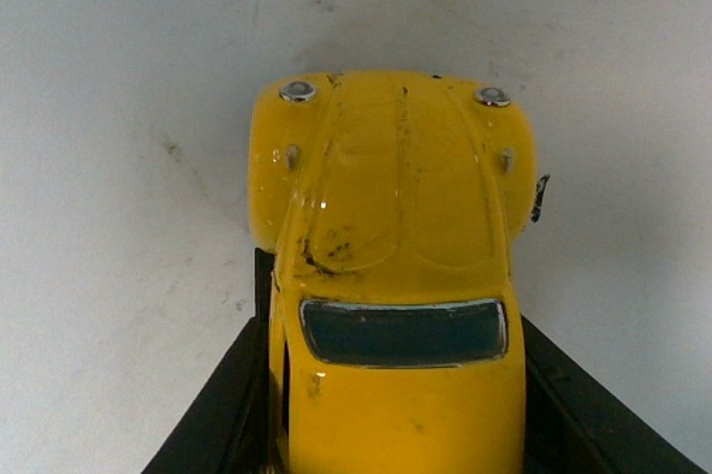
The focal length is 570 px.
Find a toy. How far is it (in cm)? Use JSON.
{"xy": [392, 188], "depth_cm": 7.7}
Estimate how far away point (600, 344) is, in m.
0.115
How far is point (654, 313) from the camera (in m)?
0.116
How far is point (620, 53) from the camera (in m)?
0.112
